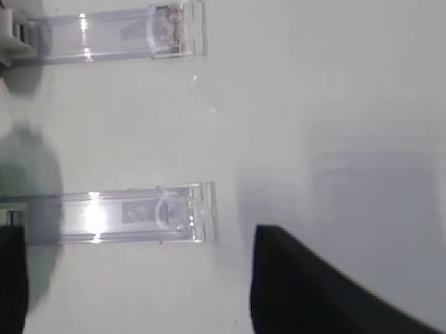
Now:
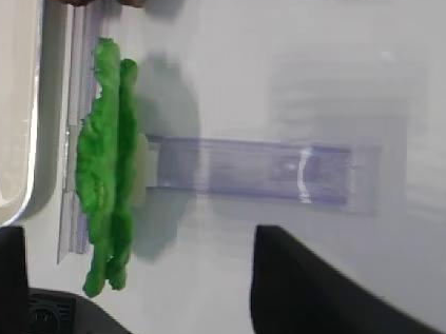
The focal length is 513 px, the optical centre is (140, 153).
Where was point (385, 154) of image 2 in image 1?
[220, 189]
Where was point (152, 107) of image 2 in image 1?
[20, 171]
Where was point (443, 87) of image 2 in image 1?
[260, 126]
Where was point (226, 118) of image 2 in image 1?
[83, 173]
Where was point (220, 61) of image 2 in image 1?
[74, 125]
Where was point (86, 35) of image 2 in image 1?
out of view
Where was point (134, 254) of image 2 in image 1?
hidden
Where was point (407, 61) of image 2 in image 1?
[227, 107]
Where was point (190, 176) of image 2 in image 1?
[58, 228]
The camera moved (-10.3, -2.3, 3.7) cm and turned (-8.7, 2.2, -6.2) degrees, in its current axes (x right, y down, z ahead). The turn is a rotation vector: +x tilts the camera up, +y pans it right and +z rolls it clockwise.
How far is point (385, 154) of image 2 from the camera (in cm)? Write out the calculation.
In image 1: (220, 189)
Lens distortion: small
With the camera's turn undone = (220, 189) rotated by (8.7, -2.2, 6.2) degrees = (200, 118)
Disparity in x = 200 - 385 = -185 px
Pixels from centre = 200 - 140 = 60 px
Depth = (focal length * move right - pixels from centre * move ahead) / disparity = (513 * (-10.3) - 60 * 3.7) / (-185) = (-5283.9 - 222) / (-185) = -5505.9 / (-185) = 29.8 cm
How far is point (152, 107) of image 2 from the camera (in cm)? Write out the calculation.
In image 1: (20, 171)
Lens distortion: small
With the camera's turn undone = (20, 171) rotated by (8.7, -2.2, 6.2) degrees = (1, 78)
Disparity in x = 1 - 152 = -151 px
Pixels from centre = 1 - 140 = -139 px
Depth = (focal length * move right - pixels from centre * move ahead) / disparity = (513 * (-10.3) - (-139) * 3.7) / (-151) = (-5283.9 - (-514.3)) / (-151) = -4769.6 / (-151) = 31.6 cm
